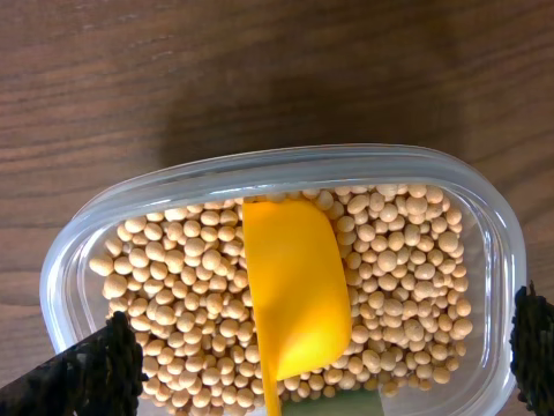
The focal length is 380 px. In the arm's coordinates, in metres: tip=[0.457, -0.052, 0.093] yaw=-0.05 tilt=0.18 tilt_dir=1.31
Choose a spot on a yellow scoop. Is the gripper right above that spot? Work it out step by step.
Yellow scoop: pixel (294, 264)
Going straight down, the gripper lands at: (309, 285)
Gap right in the image ≈ -0.005 m
Gap up in the image ≈ 0.007 m
Image right, in the arm's axes = (cos(yaw), sin(yaw)) = (cos(-0.05), sin(-0.05)) = (0.999, -0.050)
Image up, in the arm's axes = (-sin(yaw), cos(yaw)) = (0.050, 0.999)
Move = gap right * image right + gap up * image up = -0.005 * (0.999, -0.050) + 0.007 * (0.050, 0.999) = (-0.005, 0.007) m
Goal = tip + move = (0.457, -0.052) + (-0.005, 0.007) = (0.452, -0.045) m
Length of the move = sqrt((-0.005)^2 + 0.007^2) = 0.009 m
Lined up (within 0.02 m)? 0.009 < 0.02, so yes
